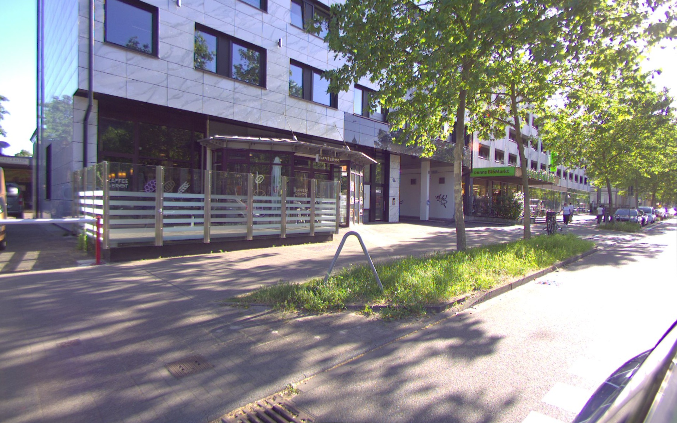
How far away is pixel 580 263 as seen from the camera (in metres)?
9.24

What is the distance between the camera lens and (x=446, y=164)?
2862 cm

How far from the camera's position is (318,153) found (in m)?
14.7

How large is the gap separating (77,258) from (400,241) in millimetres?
9224

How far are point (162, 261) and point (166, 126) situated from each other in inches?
291

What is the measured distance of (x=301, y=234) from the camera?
11.4m

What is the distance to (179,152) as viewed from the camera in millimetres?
15152

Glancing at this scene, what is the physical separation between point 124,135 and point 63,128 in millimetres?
1803

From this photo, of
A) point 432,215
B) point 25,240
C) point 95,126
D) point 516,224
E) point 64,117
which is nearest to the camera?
point 25,240

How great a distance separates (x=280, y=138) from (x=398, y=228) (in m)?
7.05

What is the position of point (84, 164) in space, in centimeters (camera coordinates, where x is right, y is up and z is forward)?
(-765, 127, 1074)

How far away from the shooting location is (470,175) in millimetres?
27961

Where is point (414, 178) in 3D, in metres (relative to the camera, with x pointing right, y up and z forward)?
(7.14, 2.47, 30.96)

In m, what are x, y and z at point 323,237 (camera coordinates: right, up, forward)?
(-0.36, -1.00, 12.06)

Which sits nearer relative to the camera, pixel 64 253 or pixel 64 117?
pixel 64 253

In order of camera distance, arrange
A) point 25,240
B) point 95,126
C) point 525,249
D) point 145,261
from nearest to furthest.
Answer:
point 145,261 < point 525,249 < point 25,240 < point 95,126

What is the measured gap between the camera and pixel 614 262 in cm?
928

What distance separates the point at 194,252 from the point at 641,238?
19.7 m

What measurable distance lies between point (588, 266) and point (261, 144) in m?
11.2

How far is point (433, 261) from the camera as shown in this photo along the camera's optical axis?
266 inches

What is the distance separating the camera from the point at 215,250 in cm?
929

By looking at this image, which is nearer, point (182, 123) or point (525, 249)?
point (525, 249)
